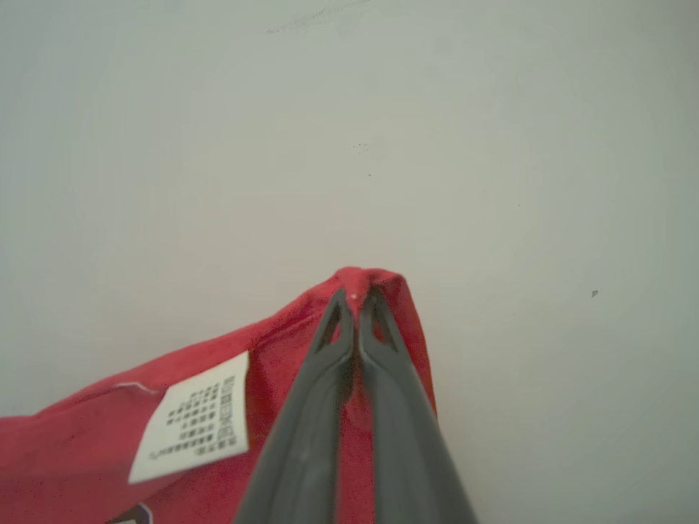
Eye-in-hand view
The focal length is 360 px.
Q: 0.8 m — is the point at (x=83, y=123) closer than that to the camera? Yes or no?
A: yes
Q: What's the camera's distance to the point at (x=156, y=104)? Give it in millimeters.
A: 320 mm
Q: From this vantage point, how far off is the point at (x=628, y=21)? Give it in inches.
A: 10.0 in
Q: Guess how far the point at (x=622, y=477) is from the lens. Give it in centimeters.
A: 32.5 cm
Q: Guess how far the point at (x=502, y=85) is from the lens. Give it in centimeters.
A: 27.6 cm
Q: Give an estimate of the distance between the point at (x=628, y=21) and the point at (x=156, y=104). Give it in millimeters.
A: 378 mm
